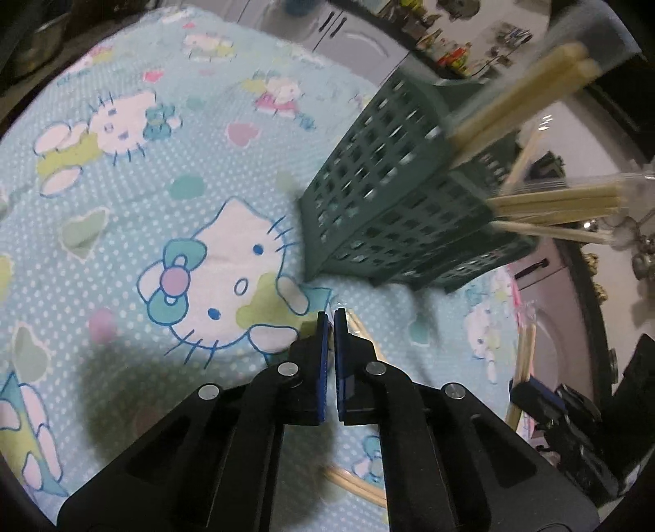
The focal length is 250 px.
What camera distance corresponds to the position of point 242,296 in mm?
129

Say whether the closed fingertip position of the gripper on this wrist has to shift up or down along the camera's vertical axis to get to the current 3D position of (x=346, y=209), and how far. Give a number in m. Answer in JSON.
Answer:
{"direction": "up", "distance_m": 0.062}

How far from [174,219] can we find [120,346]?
0.249ft

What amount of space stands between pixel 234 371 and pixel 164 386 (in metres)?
0.037

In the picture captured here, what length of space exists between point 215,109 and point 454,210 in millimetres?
207

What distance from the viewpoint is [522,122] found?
0.050 meters

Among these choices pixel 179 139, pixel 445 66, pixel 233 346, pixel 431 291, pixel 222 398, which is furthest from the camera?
pixel 445 66

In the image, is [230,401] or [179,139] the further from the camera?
[179,139]

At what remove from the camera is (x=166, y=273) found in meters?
0.111

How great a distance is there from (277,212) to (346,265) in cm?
5.9

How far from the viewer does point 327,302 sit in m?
0.158

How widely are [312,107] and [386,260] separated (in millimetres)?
220

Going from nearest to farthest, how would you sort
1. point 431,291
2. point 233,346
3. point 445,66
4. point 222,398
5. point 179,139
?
point 222,398 < point 233,346 < point 179,139 < point 431,291 < point 445,66

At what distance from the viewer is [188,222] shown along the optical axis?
129 millimetres

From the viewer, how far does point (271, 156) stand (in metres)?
0.189

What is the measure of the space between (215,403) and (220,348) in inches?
2.11

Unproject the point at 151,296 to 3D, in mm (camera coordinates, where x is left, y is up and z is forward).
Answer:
(87, -18, 101)

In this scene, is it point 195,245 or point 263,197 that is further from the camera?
point 263,197

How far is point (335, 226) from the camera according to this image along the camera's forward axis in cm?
14.1

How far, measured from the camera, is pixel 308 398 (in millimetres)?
71

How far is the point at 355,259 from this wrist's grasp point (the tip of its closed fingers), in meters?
0.046

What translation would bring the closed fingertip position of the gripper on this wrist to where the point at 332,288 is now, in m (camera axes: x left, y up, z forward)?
(-0.003, 0.017, 0.035)

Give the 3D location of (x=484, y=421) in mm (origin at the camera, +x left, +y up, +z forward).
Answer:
(-45, -46, 51)

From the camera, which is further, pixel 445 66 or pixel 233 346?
pixel 445 66

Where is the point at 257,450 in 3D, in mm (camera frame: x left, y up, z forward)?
(17, -45, 46)

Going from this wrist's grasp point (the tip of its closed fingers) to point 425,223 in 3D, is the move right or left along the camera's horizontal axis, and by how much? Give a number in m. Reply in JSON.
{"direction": "right", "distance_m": 0.051}

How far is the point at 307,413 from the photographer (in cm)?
6.6
